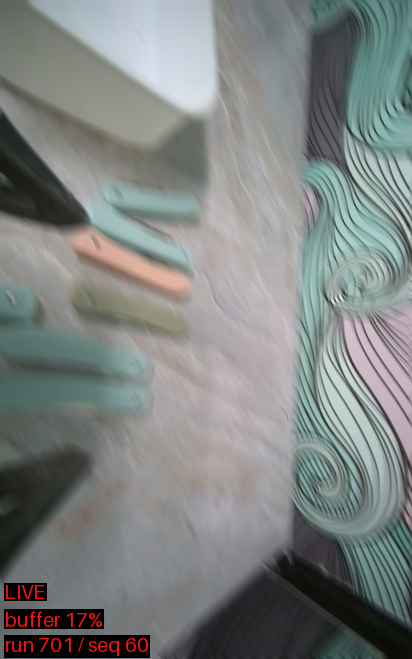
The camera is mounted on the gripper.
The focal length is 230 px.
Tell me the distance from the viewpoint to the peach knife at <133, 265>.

0.192 m

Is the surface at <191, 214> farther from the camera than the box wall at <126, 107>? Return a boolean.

true

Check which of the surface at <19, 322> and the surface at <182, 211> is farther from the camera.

the surface at <182, 211>

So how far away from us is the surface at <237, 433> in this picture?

0.283 m

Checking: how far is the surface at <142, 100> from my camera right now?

0.150 m

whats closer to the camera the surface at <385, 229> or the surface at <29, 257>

the surface at <29, 257>

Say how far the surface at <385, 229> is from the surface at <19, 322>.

0.483 m

